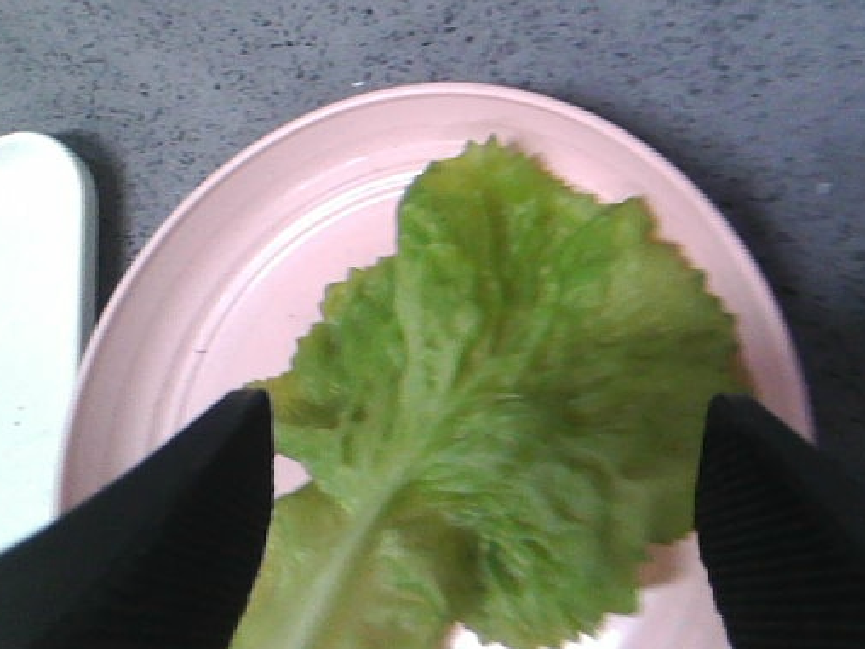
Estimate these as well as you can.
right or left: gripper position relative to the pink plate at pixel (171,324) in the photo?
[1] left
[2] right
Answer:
2
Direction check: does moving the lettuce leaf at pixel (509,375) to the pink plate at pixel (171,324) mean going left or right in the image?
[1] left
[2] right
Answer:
1
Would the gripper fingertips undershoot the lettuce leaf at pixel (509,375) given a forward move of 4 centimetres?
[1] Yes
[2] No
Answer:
1
